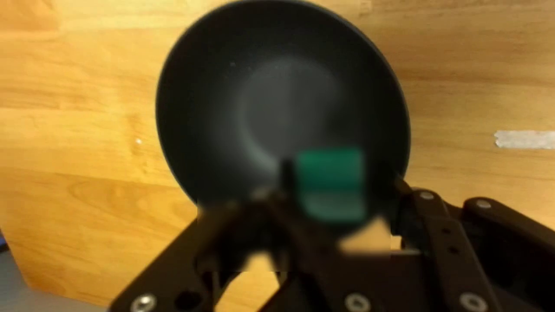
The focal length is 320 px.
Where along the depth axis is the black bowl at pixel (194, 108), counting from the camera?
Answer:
About 25.0 centimeters
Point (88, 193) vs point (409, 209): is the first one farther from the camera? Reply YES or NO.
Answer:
YES
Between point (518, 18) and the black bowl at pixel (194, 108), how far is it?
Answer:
About 22.6 centimeters
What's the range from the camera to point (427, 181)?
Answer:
About 25.7 centimeters
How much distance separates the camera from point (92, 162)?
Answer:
About 35.6 centimeters
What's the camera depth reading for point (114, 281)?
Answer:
About 44.0 centimeters
